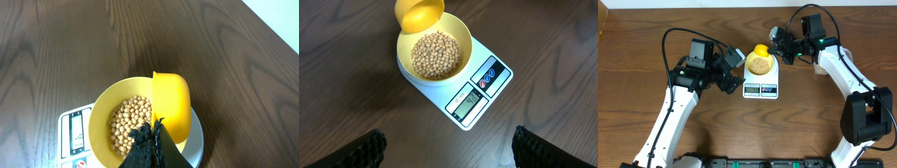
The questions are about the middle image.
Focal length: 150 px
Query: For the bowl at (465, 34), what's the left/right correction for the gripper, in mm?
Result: 28 mm right, approximately.
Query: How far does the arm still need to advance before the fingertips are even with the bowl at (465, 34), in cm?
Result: 20.3 cm forward.
